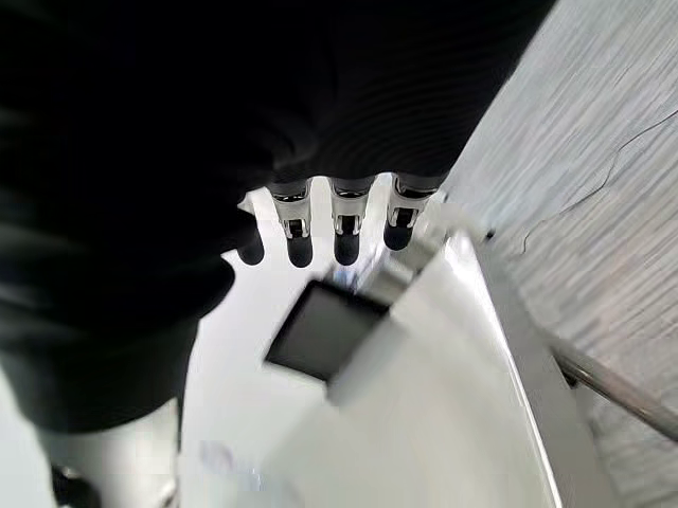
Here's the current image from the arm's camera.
> Of the point at (x=625, y=242) and the point at (x=387, y=69), which one is farther from the camera?
The point at (x=625, y=242).
> Which of the point at (x=245, y=188) and the point at (x=352, y=161) is at the front, depth-wise?
The point at (x=245, y=188).
> How far is the point at (x=154, y=415) from where the picture was taken, in centimetres? Round it.
Around 7 cm.
> The point at (x=128, y=379) is how far from the camera, in centimetres? Round it.
Around 6 cm.
> Estimate the distance between the camera and the point at (x=318, y=102). Measure in centimetres. Round it.
Around 6 cm.
> Estimate the true distance between the point at (x=318, y=102) and the point at (x=154, y=415). Measure in centimetres. Round it.
Around 7 cm.
